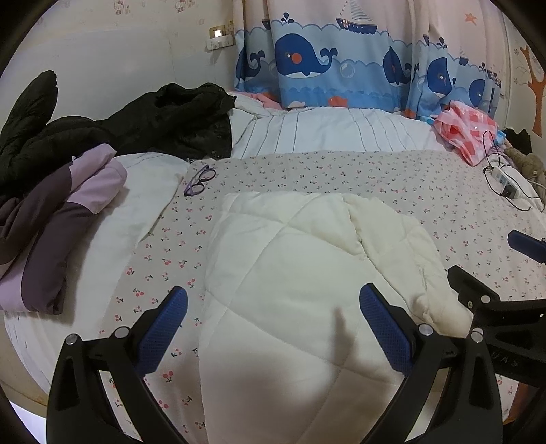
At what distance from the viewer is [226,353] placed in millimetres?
132

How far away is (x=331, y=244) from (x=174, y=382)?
24.7 cm

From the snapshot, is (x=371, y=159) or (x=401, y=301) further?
(x=371, y=159)

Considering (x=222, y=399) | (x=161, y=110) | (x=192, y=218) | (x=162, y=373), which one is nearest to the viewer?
(x=222, y=399)

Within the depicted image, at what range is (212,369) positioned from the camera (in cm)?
12.8

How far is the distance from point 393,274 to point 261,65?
1.061m

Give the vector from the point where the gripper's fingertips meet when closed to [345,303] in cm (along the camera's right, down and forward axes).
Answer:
(5.4, 2.0, 1.3)

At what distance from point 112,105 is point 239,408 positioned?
40.58 inches

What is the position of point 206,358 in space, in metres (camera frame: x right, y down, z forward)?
(-0.052, 0.099, 0.135)

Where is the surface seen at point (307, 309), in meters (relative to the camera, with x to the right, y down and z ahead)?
(0.024, 0.057, 0.141)

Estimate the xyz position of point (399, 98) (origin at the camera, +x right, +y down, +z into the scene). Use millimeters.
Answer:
(675, -707, 821)

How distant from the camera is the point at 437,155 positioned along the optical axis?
1.807ft

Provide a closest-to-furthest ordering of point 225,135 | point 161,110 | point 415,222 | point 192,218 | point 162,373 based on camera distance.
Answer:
1. point 162,373
2. point 415,222
3. point 192,218
4. point 161,110
5. point 225,135

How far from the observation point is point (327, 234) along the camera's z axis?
0.190 metres

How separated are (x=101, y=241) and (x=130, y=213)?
3.57 inches

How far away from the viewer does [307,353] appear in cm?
12.2

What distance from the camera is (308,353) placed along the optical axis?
0.122 m

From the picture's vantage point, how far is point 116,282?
0.267 metres

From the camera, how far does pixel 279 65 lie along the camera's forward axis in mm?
739

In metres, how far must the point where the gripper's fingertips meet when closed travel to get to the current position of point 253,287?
0.036

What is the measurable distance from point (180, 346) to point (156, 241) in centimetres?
21.6

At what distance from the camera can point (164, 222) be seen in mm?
409

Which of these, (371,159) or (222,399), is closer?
(222,399)

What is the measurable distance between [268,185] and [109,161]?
37.2 centimetres

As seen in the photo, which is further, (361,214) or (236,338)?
(361,214)

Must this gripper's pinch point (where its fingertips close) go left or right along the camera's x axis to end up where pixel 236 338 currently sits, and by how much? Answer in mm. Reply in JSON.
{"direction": "left", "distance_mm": 27}

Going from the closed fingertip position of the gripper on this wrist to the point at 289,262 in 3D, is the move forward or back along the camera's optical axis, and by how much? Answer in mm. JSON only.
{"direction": "forward", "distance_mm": 38}
